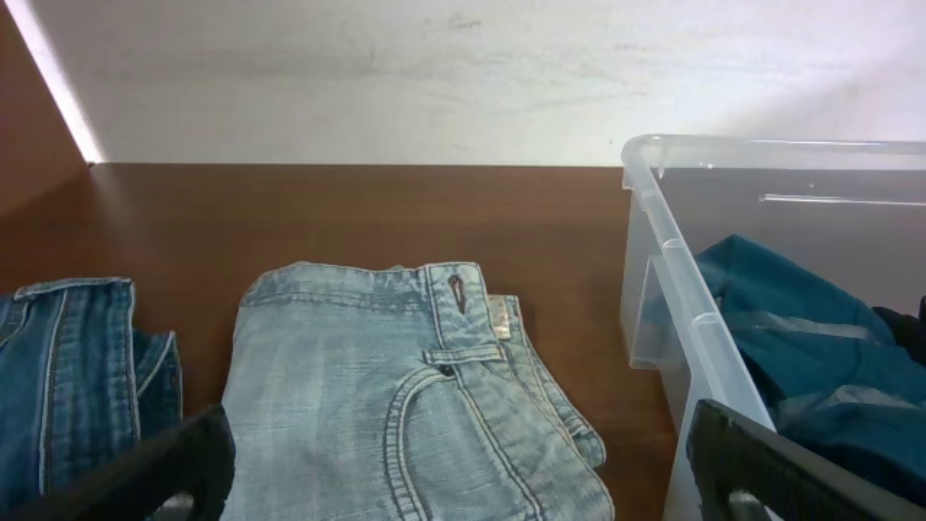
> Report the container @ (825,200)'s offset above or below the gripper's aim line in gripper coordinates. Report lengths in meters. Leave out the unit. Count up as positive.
-0.030
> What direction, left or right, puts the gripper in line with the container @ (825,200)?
right
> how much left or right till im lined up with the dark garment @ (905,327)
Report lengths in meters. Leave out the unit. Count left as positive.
-0.261
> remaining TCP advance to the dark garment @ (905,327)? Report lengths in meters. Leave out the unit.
0.160
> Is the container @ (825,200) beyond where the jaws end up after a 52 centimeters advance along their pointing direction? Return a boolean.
False
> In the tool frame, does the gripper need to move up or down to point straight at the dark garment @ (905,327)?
down
